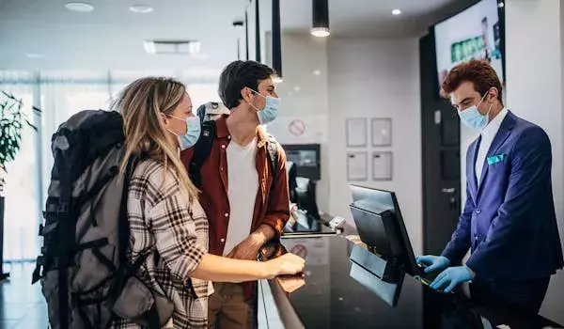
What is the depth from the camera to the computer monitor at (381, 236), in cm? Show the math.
Edges: (351, 185), (419, 275)
True span parallel to the image plane ≈ 40.7 cm
Apparent span = √((419 - 351)² + (275 - 185)²) = 113 px
Focal length ≈ 510 px
Depth = focal length · true span / apparent span = 510 · 40.7 / 113 = 183.7 cm
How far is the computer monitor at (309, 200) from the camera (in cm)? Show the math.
Edges: (307, 178), (312, 217)
True span parallel to the image plane ≈ 28.7 cm
Apparent span = √((312 - 307)² + (217 - 178)²) = 39 px
Depth = focal length · true span / apparent span = 510 · 28.7 / 39 = 375.3 cm
